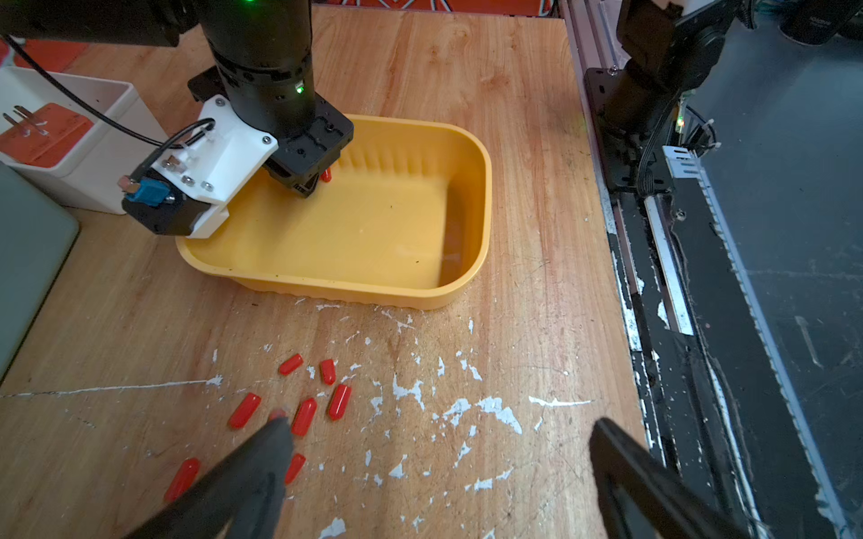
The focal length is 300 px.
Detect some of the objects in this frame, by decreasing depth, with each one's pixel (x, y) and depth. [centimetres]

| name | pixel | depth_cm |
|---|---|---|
| yellow plastic tray | [402, 218] | 31.5 |
| white plastic box | [86, 178] | 26.9 |

